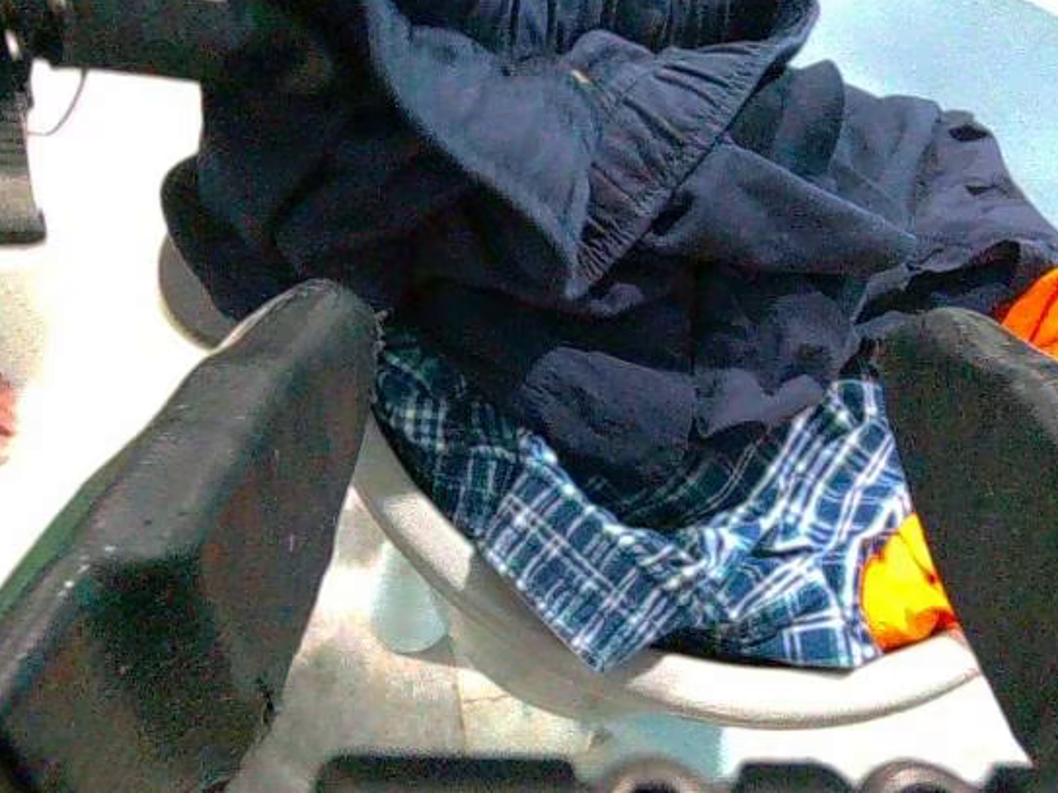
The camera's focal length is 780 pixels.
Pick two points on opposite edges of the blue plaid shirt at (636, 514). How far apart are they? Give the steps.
Actual size ≈ 17.3 cm
Endpoints: (426, 492), (884, 540)
Size in the image = √((884 - 426)² + (540 - 492)²) = 461 px
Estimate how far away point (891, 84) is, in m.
0.456
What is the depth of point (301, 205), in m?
0.254
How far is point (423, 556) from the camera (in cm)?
25.9
